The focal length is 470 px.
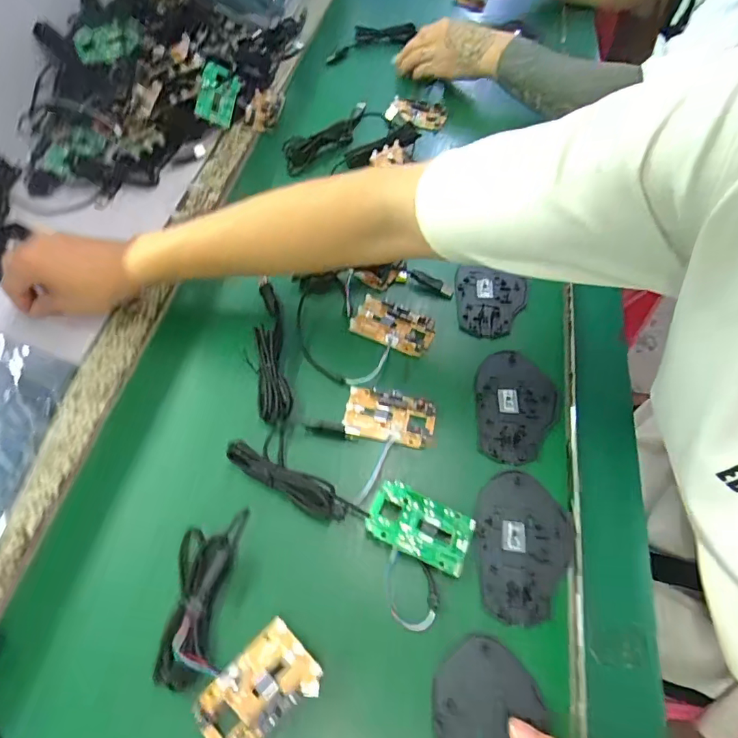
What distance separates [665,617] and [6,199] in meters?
0.86

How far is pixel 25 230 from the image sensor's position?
0.56 metres

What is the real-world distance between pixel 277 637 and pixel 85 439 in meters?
0.24

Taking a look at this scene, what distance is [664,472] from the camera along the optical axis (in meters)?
0.51

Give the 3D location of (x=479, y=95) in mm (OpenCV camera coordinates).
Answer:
(160, -397, 682)

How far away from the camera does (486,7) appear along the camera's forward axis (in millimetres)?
845

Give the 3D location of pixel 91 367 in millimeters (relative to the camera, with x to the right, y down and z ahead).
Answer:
(-264, -2, 447)

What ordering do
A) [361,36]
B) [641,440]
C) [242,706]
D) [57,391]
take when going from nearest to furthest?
[242,706]
[57,391]
[641,440]
[361,36]

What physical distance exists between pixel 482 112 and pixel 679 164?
54.3cm

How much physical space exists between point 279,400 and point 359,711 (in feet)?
0.80

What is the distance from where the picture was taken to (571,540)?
364 mm

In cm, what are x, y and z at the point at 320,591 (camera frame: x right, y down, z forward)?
(-3.9, 18.2, 38.3)

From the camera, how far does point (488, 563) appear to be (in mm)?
359

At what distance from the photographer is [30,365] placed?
407 mm

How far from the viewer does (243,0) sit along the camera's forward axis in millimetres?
782

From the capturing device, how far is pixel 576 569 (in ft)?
1.18

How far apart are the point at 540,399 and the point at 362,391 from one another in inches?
6.43

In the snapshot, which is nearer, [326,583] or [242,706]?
[242,706]

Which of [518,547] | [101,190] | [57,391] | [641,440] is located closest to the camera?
[518,547]

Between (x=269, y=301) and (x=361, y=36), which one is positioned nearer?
(x=269, y=301)

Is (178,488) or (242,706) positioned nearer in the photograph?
(242,706)

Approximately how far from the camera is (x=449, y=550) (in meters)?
0.35

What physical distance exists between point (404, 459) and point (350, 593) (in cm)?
12.1
